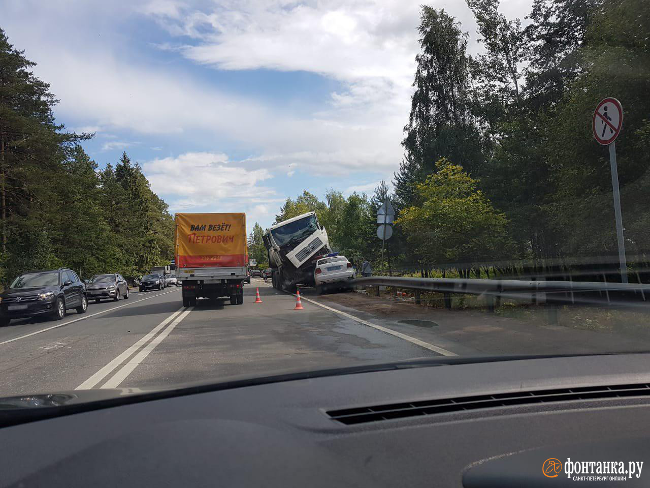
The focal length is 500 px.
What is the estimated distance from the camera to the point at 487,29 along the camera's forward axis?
36000mm

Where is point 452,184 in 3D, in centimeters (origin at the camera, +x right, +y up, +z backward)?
(505, 237, -1973)

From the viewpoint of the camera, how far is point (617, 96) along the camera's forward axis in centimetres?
1645

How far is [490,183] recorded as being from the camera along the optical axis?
33.5 m

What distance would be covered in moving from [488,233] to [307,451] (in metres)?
18.7

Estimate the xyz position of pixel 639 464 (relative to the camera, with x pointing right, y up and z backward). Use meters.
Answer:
(1.09, -0.77, -1.73)

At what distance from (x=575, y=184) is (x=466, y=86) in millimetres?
20167

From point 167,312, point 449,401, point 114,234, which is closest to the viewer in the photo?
point 449,401

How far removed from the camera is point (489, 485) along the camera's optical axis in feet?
5.23

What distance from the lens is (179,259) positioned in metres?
18.0

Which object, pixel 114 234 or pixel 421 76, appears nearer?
pixel 421 76

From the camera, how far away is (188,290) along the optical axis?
18172mm

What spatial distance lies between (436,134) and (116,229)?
153 ft

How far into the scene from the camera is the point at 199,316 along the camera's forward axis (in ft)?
47.8

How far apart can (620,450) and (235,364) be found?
219 inches

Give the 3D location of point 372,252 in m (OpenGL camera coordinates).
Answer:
(6.08, -1.07, -63.66)

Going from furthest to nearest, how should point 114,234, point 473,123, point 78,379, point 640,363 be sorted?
1. point 114,234
2. point 473,123
3. point 78,379
4. point 640,363

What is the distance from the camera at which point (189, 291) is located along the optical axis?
18.2 meters

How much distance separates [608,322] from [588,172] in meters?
11.3

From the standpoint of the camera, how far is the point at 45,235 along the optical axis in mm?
33500

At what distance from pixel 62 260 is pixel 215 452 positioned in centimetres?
4360

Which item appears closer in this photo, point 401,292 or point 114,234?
point 401,292
